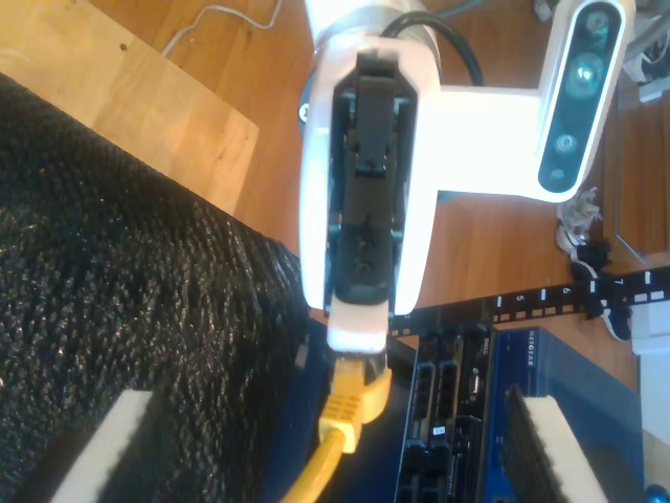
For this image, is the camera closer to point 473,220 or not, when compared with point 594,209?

Yes

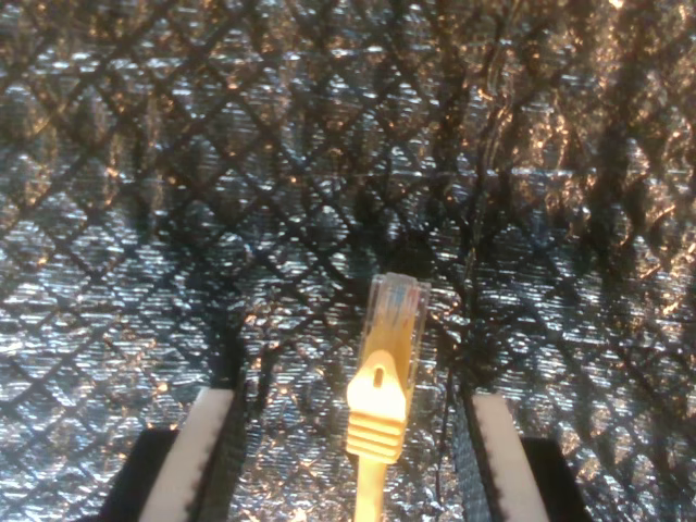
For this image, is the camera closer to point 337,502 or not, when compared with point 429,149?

No

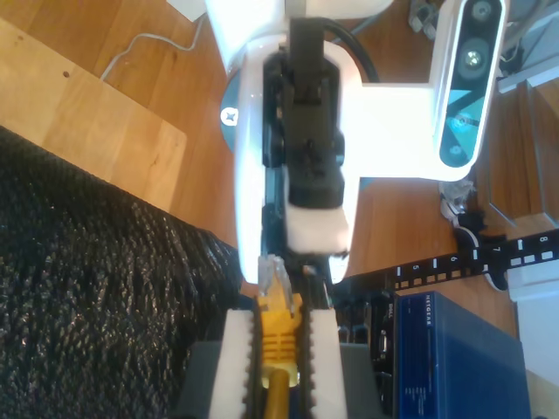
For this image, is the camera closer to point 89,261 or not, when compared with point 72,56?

Yes

